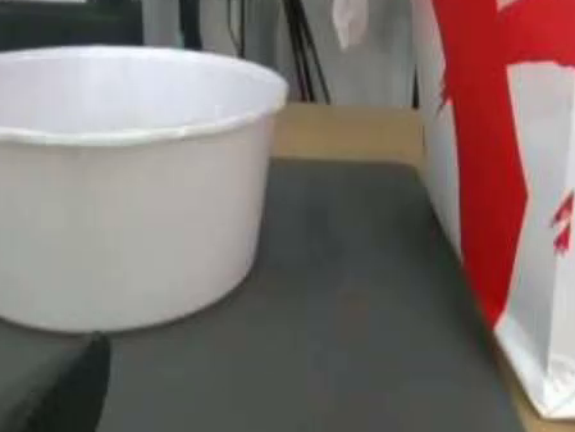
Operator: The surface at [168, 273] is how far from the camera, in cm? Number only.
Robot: 34.8
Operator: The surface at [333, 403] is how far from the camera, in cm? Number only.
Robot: 30.7
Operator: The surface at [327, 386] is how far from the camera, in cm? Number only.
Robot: 31.9
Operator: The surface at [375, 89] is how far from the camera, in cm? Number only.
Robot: 314.1
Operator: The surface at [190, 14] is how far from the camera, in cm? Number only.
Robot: 154.9
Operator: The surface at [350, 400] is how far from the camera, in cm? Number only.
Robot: 30.9
